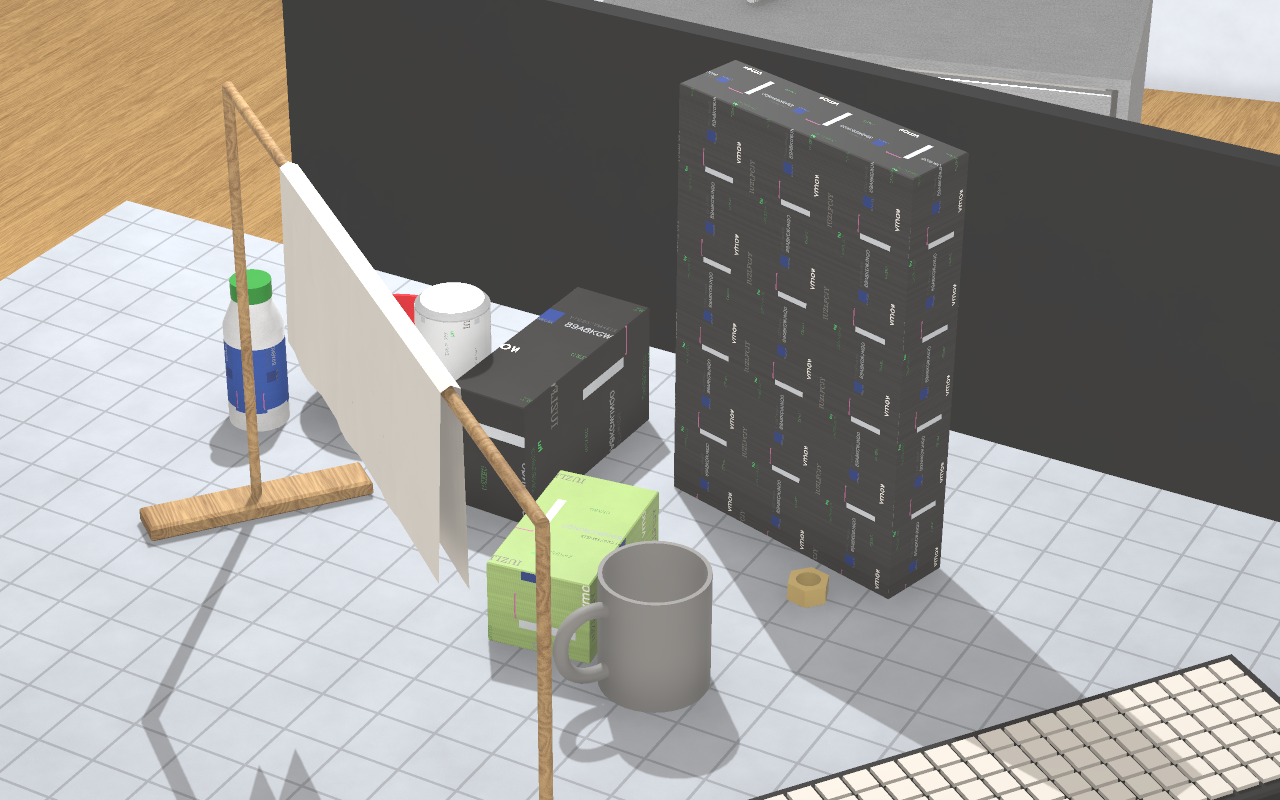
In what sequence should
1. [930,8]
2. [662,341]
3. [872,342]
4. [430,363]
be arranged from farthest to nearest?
[930,8], [662,341], [872,342], [430,363]

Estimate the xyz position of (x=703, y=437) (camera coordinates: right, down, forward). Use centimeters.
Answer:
(4.4, 2.6, 203.8)

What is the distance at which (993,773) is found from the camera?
1.777 meters

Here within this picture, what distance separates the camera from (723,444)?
202.5 centimetres

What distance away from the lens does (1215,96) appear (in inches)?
171.97

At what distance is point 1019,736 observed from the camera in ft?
5.926

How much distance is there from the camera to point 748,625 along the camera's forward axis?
6.352 ft

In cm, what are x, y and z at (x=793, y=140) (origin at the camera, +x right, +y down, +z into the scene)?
(9.7, -16.5, 186.5)

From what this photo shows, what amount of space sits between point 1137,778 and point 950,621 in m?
0.211

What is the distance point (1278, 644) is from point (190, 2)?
3.056 meters

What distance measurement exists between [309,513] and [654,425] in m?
0.270

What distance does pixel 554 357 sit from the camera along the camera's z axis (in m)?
2.049

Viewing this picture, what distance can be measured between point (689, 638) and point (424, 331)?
33.3cm

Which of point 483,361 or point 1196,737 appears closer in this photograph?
point 1196,737

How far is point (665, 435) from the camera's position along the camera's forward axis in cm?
214.2

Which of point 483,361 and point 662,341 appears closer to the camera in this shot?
point 483,361

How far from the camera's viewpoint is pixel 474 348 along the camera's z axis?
203.7 centimetres
